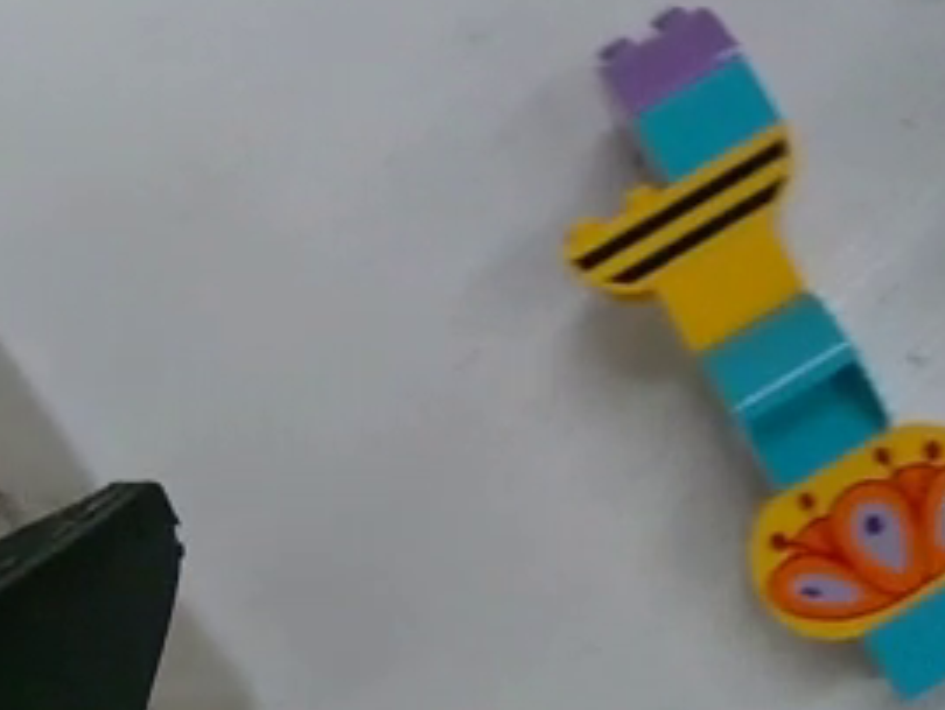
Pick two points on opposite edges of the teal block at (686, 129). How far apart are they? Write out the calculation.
True size ≈ 3.4 cm
Opposite edges: (641, 156), (762, 85)
Size in pixels = sqrt((762 - 641)^2 + (156 - 85)^2) = 140 px
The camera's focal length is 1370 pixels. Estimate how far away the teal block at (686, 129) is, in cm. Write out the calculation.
Depth = focal length * true size / size in pixels = 1370 * 3.4 / 140 = 33.3 cm
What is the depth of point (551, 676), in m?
0.365
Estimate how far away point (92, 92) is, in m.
0.423
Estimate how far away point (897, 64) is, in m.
0.389
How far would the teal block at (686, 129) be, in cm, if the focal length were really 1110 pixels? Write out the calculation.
Depth = focal length * true size / size in pixels = 1110 * 3.4 / 140 = 27.0 cm
